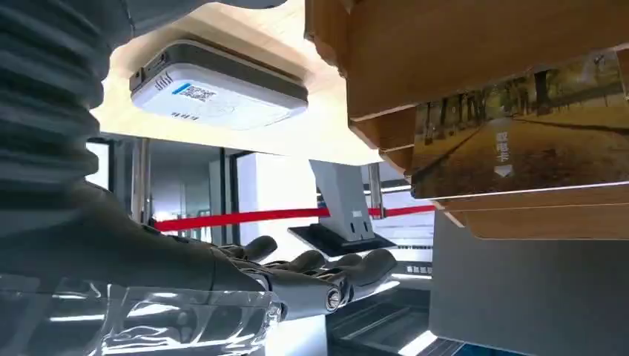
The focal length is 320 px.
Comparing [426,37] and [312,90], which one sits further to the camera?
[312,90]

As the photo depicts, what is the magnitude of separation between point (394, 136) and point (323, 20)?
6.0 centimetres

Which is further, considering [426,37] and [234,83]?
[234,83]

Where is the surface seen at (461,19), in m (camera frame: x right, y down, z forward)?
(0.050, -0.055, 0.108)

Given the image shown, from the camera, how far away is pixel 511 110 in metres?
0.10

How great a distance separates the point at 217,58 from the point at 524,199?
0.671 ft

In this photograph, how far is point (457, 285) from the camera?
12.19 inches

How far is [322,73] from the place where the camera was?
0.894 feet

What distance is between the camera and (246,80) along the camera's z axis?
0.749 feet

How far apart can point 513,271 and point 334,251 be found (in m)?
1.09

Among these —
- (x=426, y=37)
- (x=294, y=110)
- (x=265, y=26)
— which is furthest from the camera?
(x=294, y=110)

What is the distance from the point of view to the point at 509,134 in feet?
0.30

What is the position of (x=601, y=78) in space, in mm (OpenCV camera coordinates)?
(75, -27, 84)

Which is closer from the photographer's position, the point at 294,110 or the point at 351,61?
the point at 351,61

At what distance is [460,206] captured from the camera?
19.7 centimetres

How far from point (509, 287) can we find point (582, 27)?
25.5cm

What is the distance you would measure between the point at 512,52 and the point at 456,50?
1.8 cm

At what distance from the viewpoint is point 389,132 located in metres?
0.15

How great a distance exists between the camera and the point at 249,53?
0.762 ft

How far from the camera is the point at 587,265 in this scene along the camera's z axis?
9.90 inches

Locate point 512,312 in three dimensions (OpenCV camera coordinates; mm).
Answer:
(168, 113, 271)

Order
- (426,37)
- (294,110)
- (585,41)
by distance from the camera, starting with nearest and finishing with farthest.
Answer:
(585,41)
(426,37)
(294,110)

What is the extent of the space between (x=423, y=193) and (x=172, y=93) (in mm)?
189
